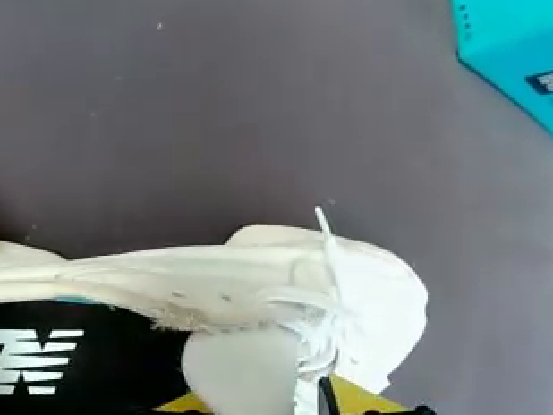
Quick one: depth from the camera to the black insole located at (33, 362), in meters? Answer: 0.125 m, roughly.
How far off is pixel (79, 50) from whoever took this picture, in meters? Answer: Looks like 0.176 m.
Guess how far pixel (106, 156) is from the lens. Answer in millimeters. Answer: The depth is 182 mm.
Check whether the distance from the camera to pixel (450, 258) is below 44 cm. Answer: yes
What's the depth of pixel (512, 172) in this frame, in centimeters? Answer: Around 38.4 cm.
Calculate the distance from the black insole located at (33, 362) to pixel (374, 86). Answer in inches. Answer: 11.2 in
